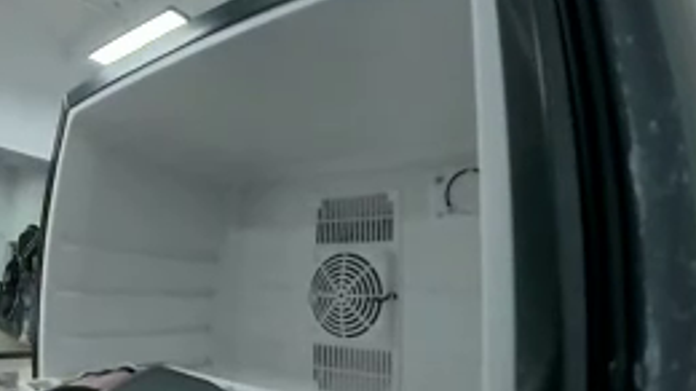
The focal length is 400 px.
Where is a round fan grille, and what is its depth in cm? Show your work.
Position in the image: (349, 298)
Edge pixels: (318, 267), (373, 322)
Apparent size = √((373 - 318)² + (322 - 267)²) = 78 px
Physical size ≈ 7.8 cm
Depth = focal length × physical size / apparent size = 400 × 7.8 / 78 = 40.0 cm
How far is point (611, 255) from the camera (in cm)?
7.8
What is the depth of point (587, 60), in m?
0.09
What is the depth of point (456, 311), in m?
0.34
